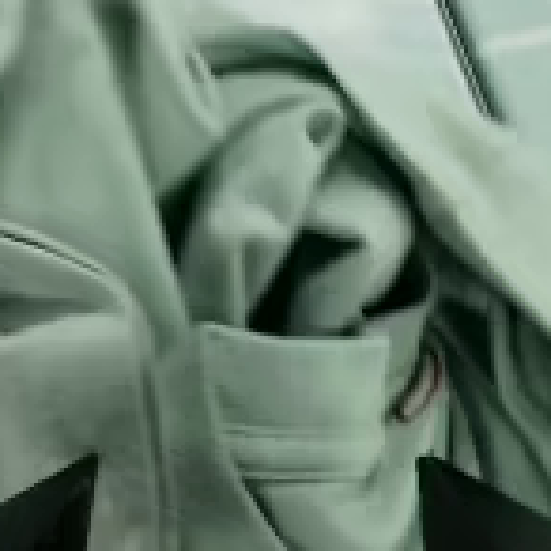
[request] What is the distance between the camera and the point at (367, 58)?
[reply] 29.7 cm
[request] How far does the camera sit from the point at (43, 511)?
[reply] 15.8 cm
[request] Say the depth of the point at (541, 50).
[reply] 31.1 cm
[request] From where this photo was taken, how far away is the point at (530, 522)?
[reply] 15.5 cm
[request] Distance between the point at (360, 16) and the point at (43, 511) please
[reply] 20.8 cm
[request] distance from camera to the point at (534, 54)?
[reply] 31.0 cm
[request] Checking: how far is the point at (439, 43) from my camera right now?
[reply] 30.5 cm
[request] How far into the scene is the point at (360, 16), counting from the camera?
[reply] 30.2 cm
